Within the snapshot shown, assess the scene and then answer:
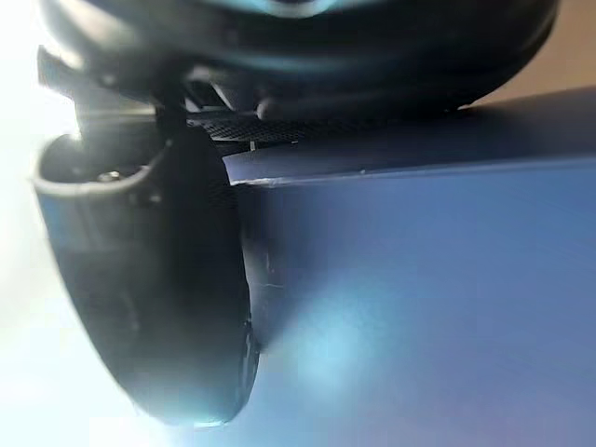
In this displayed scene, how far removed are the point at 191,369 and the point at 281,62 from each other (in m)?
0.06

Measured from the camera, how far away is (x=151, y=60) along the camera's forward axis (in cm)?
4.6

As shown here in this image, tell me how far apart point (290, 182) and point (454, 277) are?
0.120ft

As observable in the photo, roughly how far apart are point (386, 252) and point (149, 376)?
55 mm

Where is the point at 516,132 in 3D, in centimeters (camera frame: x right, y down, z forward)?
(4.0, -1.7, 5.2)

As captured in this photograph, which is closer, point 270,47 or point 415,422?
point 270,47

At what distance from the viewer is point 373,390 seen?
70 millimetres

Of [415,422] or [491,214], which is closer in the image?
[491,214]

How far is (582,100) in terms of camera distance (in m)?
0.06

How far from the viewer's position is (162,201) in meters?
0.05

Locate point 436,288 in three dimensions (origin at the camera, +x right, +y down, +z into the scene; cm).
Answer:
(2.5, 1.2, 5.2)

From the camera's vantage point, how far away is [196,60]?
4.7cm

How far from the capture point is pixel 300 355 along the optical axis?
0.08 meters

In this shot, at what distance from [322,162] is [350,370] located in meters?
0.05

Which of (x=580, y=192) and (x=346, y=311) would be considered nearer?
(x=580, y=192)

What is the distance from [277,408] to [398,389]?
1.66 inches

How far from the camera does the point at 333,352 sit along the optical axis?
0.230 feet

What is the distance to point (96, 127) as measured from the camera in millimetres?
47

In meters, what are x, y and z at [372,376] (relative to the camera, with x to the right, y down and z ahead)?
(0.017, 0.037, 0.068)

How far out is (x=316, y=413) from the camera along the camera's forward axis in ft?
0.27

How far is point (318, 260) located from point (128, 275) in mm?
36
